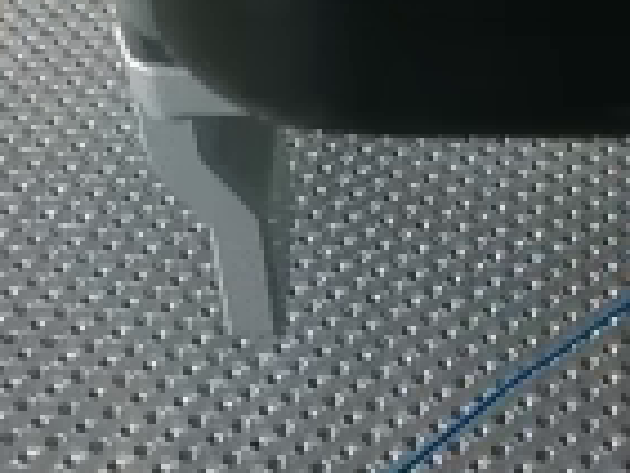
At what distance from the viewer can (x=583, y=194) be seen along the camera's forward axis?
2.445 feet

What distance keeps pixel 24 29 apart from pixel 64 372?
29.9 centimetres

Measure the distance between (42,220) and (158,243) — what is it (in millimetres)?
65

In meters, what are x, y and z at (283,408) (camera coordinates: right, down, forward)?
(-0.014, 0.080, 0.632)

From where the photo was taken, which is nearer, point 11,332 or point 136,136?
point 11,332

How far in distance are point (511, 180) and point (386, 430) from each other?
0.196m

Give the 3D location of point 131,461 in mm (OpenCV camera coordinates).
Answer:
(-81, 100, 611)

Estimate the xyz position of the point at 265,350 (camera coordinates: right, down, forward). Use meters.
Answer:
(-0.024, 0.055, 0.660)

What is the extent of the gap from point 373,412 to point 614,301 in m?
0.145

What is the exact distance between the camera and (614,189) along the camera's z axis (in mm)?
747

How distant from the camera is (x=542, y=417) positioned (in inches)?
24.63

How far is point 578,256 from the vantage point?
707 mm

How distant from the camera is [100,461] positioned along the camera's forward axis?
612 mm

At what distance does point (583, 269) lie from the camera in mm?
700

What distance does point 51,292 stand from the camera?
27.26 inches

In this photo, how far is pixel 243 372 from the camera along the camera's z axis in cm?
65.0

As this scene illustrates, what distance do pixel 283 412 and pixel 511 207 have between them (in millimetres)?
189

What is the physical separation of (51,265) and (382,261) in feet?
0.555

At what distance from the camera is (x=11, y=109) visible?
809 mm
